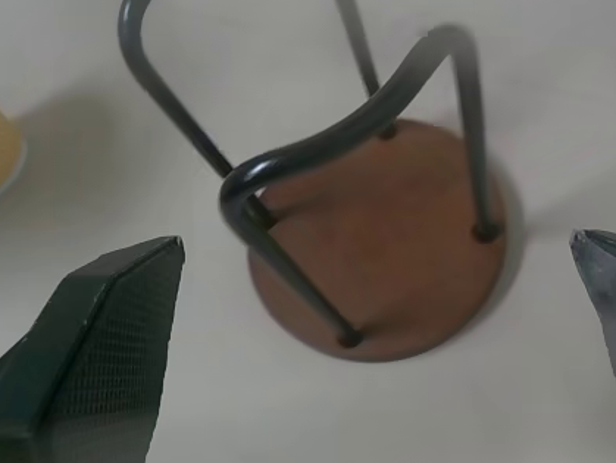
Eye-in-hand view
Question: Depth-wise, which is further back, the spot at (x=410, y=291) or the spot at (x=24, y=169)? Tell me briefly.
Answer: The spot at (x=24, y=169) is further away.

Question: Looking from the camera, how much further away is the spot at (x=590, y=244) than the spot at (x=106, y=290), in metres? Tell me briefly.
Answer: The spot at (x=590, y=244) is 0.020 m farther back.

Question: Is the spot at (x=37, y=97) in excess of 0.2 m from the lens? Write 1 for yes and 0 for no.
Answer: 1

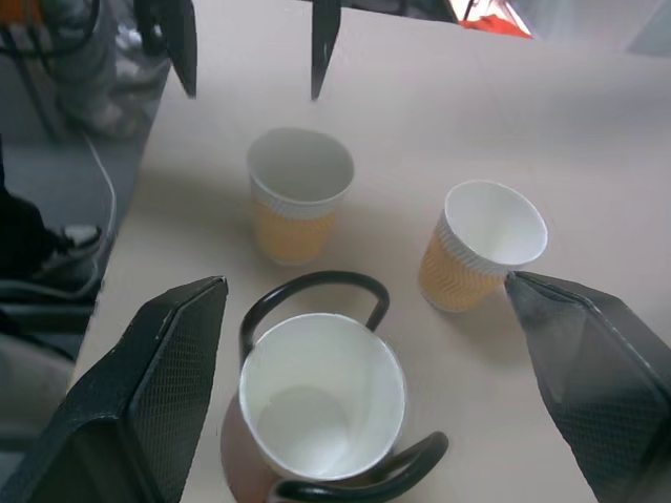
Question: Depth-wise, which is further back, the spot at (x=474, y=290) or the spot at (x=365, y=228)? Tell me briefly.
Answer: The spot at (x=365, y=228) is further away.

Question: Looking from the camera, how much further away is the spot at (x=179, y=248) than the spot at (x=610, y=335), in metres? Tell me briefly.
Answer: The spot at (x=179, y=248) is 0.244 m farther back.

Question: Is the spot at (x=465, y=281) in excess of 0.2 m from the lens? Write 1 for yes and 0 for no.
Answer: 1

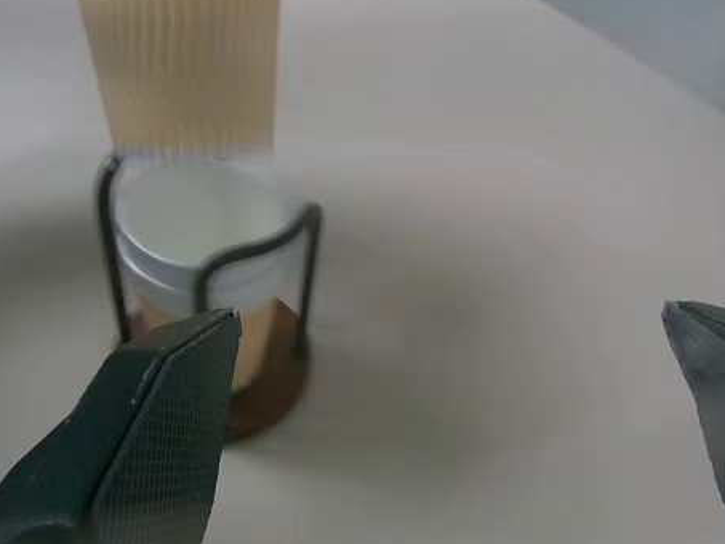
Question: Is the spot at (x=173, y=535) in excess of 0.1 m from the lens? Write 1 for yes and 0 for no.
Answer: 0

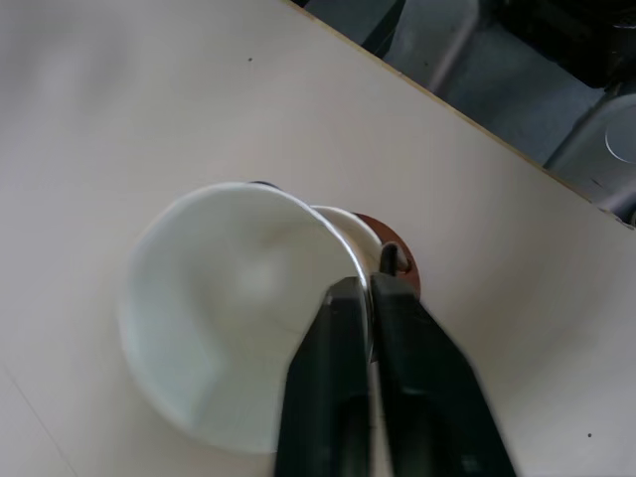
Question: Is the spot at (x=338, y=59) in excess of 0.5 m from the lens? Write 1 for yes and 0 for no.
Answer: 0

